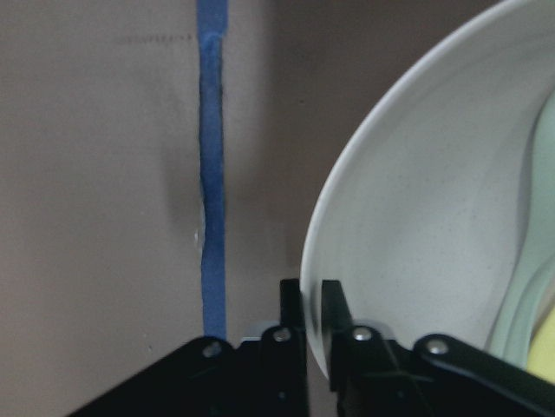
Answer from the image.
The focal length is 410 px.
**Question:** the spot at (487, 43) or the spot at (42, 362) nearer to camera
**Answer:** spot at (487, 43)

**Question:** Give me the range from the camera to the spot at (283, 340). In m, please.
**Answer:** 0.109

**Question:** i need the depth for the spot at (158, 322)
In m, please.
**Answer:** 0.181

